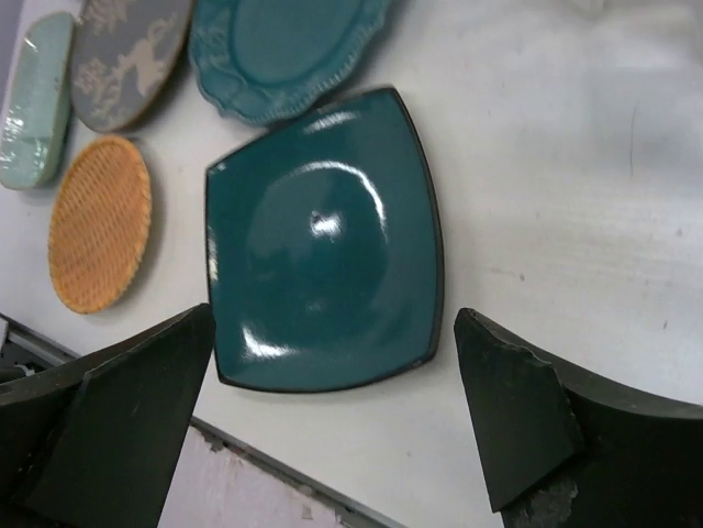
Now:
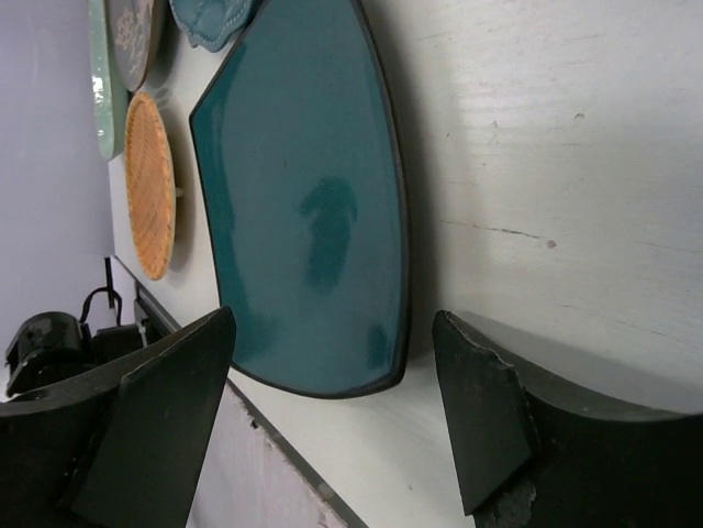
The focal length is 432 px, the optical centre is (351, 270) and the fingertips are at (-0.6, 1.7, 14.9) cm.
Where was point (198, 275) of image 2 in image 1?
[146, 312]
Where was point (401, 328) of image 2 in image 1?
[436, 319]
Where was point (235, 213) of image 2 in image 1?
[249, 252]
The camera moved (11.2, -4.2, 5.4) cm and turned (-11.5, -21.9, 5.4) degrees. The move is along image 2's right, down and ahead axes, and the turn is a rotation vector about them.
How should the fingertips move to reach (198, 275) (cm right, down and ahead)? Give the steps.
In image 1: (146, 312)
Lens distortion: small
Without the rotation = (146, 312) rotated by (11.5, 21.9, -5.4) degrees = (326, 234)
Parallax in x = 326 - 198 = 128 px
Pixels from centre = 326 - 351 = -25 px
Depth = (focal length * move right - pixels from centre * move ahead) / parallax = (432 * 11.2 - (-25) * 5.4) / 128 = (4838.4 - (-135)) / 128 = 4973.4 / 128 = 38.9 cm
Right of the camera = (x - centre x) * depth / focal length = (198 - 351) * 38.9 / 432 = -13.8 cm
Down from the camera = (y - centre y) * depth / focal length = (275 - 270) * 38.9 / 432 = 0.5 cm
From the fingertips = (right, down, depth) - fingertips = (-13.8, 0.5, 38.9) - (-0.6, 1.7, 14.9) = (-13.2, -1.2, 24.0) cm
Between the fingers? no
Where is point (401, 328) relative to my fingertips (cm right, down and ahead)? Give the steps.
In image 1: (436, 319)
Lens distortion: small
Without the rotation = (436, 319) rotated by (11.5, 21.9, -5.4) degrees = (633, 213)
Parallax in x = 633 - 401 = 232 px
Pixels from centre = 633 - 351 = 282 px
Depth = (focal length * move right - pixels from centre * move ahead) / parallax = (432 * 11.2 - 282 * 5.4) / 232 = (4838.4 - 1522.8) / 232 = 3315.6 / 232 = 14.3 cm
Right of the camera = (x - centre x) * depth / focal length = (401 - 351) * 14.3 / 432 = 1.7 cm
Down from the camera = (y - centre y) * depth / focal length = (328 - 270) * 14.3 / 432 = 1.9 cm
From the fingertips = (right, down, depth) - fingertips = (1.7, 1.9, 14.3) - (-0.6, 1.7, 14.9) = (2.3, 0.2, -0.6) cm
Between the fingers? maybe
